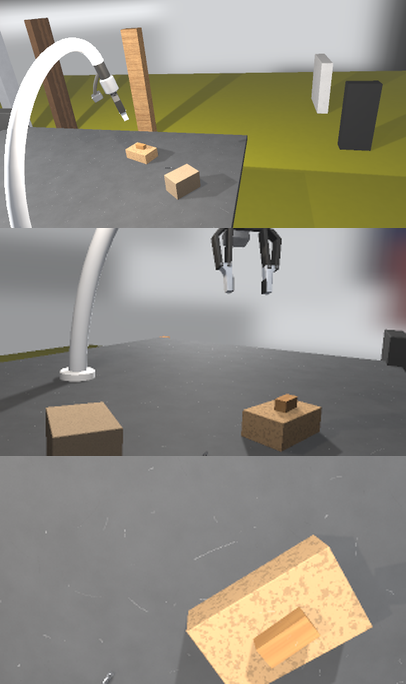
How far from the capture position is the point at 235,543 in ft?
1.12

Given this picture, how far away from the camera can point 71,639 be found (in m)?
0.37

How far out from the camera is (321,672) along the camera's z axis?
37.7 cm

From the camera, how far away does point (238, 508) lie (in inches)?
13.16

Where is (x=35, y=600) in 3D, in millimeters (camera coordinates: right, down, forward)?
(-150, 28, 357)

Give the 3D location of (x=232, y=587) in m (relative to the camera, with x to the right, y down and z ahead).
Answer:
(0.026, 0.016, 0.343)

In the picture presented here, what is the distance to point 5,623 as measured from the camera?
36.3cm

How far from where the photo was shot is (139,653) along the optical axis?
372 millimetres

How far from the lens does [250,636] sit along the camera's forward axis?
0.32 metres

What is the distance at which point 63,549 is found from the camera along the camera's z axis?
0.34m

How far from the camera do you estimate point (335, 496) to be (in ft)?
1.09
